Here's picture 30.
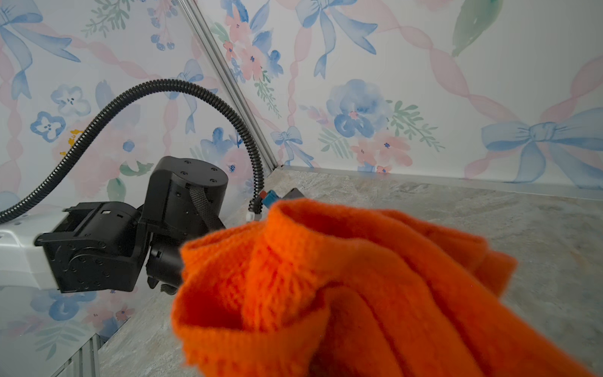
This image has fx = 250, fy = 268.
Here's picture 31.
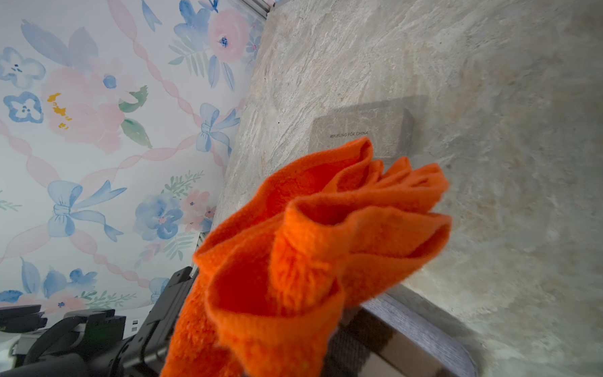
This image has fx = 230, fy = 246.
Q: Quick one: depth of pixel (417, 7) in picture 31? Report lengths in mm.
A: 331 millimeters
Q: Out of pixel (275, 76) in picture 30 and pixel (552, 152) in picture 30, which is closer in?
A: pixel (552, 152) in picture 30
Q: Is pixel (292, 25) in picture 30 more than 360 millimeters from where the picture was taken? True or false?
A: true
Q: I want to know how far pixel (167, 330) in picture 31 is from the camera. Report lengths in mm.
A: 124 millimeters
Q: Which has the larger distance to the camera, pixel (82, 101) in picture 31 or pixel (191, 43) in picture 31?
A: pixel (191, 43) in picture 31
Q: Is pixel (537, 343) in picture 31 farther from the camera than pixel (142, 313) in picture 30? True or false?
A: false
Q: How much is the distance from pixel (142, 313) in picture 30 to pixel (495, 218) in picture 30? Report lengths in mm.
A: 770 millimeters
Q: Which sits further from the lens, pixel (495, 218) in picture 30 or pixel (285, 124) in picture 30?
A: pixel (285, 124) in picture 30
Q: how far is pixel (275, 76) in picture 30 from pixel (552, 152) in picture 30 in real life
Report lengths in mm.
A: 564 millimeters
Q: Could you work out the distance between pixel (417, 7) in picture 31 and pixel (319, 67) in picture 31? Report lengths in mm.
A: 190 millimeters
